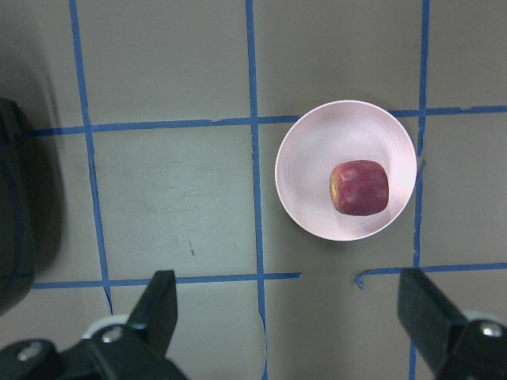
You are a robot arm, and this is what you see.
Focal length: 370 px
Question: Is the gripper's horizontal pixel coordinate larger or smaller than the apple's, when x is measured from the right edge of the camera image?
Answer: Larger

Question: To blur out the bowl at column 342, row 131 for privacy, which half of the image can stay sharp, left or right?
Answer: Left

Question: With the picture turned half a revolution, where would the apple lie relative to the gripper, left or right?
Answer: Left

